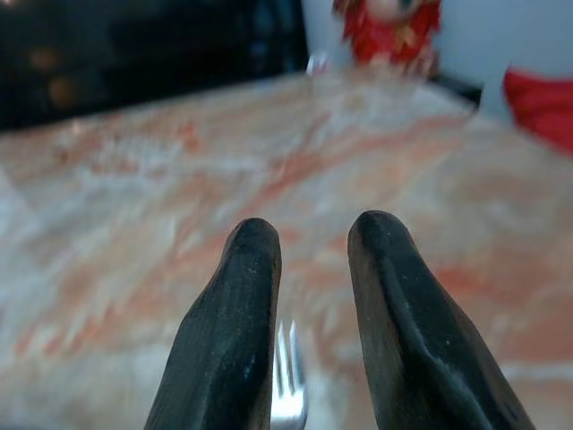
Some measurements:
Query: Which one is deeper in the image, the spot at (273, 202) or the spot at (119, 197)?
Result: Farther: the spot at (119, 197)
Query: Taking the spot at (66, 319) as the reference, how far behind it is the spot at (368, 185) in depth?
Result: By about 8.3 cm.
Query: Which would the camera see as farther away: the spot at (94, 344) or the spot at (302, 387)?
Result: Probably the spot at (94, 344).
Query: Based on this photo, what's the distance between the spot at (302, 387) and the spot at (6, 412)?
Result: Straight line: 16.8 cm.
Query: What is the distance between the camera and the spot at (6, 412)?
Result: That's 20.5 cm.
